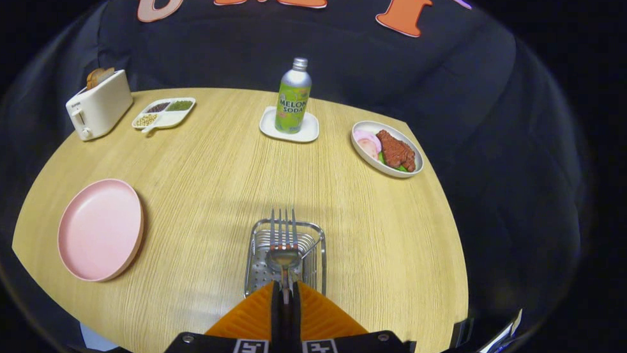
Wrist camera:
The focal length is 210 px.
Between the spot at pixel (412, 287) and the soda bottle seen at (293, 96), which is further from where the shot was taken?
the soda bottle seen at (293, 96)
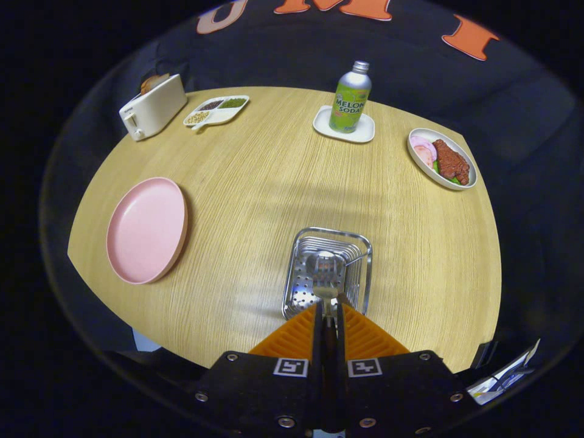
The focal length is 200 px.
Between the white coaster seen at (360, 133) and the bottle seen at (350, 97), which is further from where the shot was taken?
the white coaster
